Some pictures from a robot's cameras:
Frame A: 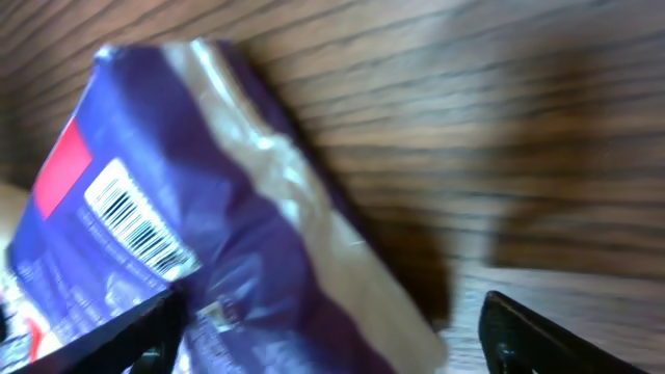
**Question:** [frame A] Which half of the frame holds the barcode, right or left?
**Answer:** left

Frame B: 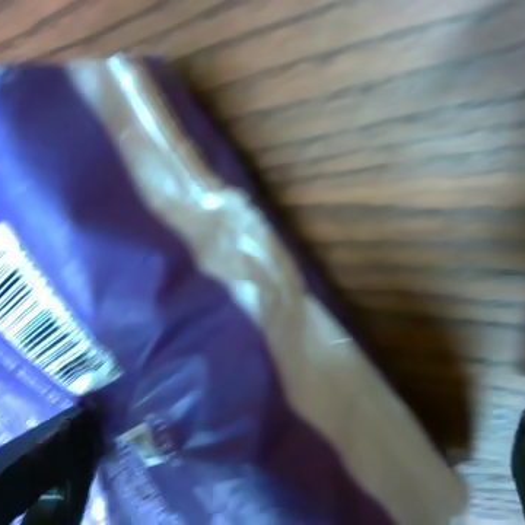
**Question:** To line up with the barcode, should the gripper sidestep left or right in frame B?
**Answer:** left

